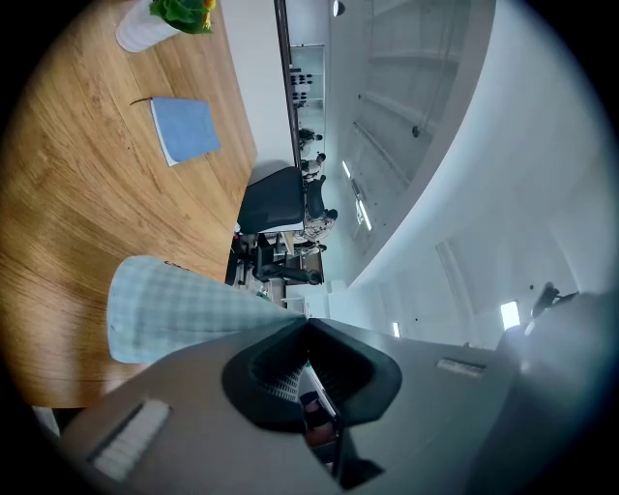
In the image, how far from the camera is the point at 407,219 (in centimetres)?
153.6

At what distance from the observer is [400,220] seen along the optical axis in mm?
1585

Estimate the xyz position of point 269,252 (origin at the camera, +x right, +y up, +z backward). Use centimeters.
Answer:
(-46.9, -7.1, -171.7)

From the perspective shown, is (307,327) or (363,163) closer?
(307,327)

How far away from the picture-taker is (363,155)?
14.179 feet

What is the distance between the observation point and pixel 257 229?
1.146 meters

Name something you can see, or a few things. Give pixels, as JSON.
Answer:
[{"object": "pouch", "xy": [175, 309]}]

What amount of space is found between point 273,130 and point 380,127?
4253 mm

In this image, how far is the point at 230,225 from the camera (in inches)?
18.52

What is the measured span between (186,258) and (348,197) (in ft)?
17.990

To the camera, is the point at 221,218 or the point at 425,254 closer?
the point at 221,218

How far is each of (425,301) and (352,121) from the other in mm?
6035

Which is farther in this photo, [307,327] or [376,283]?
[376,283]

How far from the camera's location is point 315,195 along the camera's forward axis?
3.205 feet

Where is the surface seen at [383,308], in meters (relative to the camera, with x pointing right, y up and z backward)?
(2.274, -1.889, -3.970)

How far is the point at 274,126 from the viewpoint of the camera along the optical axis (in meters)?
0.610

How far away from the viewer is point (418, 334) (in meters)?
2.605

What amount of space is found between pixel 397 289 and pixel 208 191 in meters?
4.302
